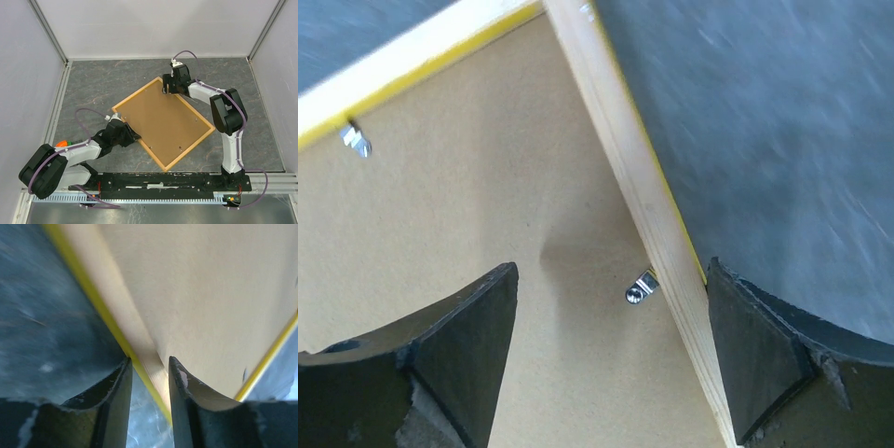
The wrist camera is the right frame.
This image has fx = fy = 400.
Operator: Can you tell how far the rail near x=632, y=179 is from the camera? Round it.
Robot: roughly 6 in
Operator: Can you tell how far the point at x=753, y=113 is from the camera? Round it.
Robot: roughly 6 in
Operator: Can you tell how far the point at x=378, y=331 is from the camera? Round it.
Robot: roughly 3 in
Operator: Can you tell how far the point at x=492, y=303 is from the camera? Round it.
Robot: roughly 5 in
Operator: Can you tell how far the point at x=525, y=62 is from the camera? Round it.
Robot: roughly 7 in
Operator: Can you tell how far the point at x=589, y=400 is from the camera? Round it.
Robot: roughly 7 in
